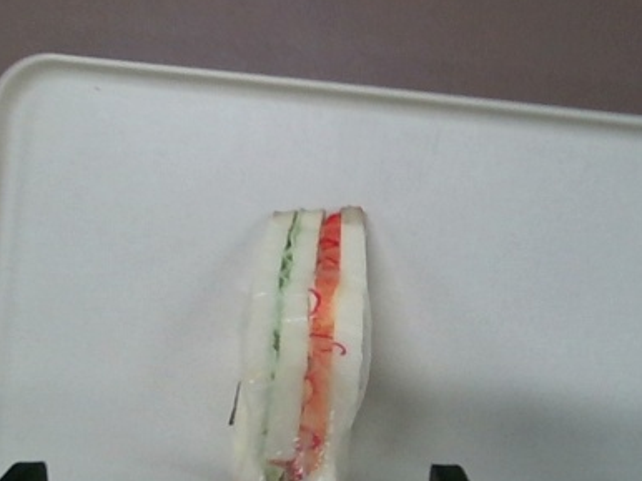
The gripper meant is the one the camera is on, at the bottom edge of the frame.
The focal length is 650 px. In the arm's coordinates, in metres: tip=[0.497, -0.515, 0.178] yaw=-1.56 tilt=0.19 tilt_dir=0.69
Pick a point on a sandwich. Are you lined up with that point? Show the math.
Sandwich: at (300, 353)
Going straight down, the gripper lands at: (287, 396)
Error right in the image ~ 0.004 m
Error up in the image ~ 0.015 m
Image right, in the arm's axes = (cos(yaw), sin(yaw)) = (cos(-1.56), sin(-1.56)) = (0.011, -1.000)
Image up, in the arm's axes = (-sin(yaw), cos(yaw)) = (1.000, 0.011)
Move = error right * image right + error up * image up = 0.004 * (0.011, -1.000) + 0.015 * (1.000, 0.011) = (0.015, -0.004) m
Goal = tip + move = (0.497, -0.515) + (0.015, -0.004) = (0.512, -0.519) m
Length of the move = sqrt(0.015**2 + (-0.004)**2) = 0.016 m
Lined up (within 0.02 m)? 0.016 < 0.02, so yes
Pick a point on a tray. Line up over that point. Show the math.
Tray: at (538, 293)
Going straight down, the gripper lands at: (287, 396)
Error right in the image ~ 0.115 m
Error up in the image ~ 0.035 m
Image right, in the arm's axes = (cos(yaw), sin(yaw)) = (cos(-1.56), sin(-1.56)) = (0.011, -1.000)
Image up, in the arm's axes = (-sin(yaw), cos(yaw)) = (1.000, 0.011)
Move = error right * image right + error up * image up = 0.115 * (0.011, -1.000) + 0.035 * (1.000, 0.011) = (0.036, -0.115) m
Goal = tip + move = (0.497, -0.515) + (0.036, -0.115) = (0.533, -0.630) m
Length of the move = sqrt(0.036**2 + (-0.115)**2) = 0.121 m
Lined up before moving (within 0.02 m)? 0.121 >= 0.02, so no
